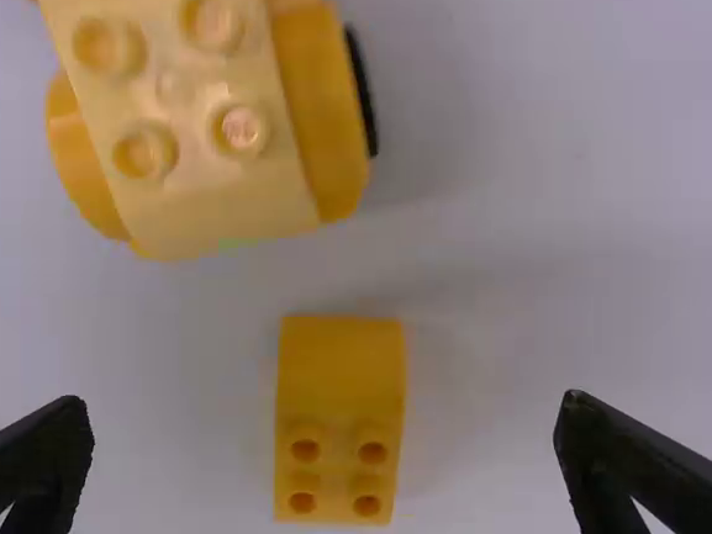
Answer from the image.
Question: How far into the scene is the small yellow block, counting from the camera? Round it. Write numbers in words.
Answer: eleven centimetres

